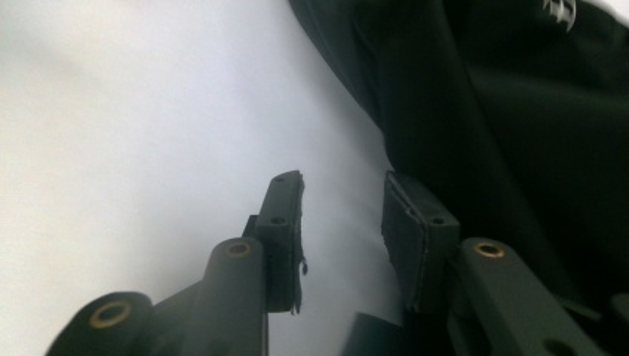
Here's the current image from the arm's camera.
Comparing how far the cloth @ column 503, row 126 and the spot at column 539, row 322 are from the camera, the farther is the cloth @ column 503, row 126.
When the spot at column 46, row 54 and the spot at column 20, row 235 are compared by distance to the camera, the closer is the spot at column 20, row 235.
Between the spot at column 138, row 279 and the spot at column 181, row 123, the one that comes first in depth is the spot at column 138, row 279.
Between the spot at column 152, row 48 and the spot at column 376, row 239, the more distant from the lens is the spot at column 152, row 48.
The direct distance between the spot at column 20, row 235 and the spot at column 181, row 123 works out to 7.1 cm.
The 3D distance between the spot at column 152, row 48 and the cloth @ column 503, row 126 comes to 16.8 cm.
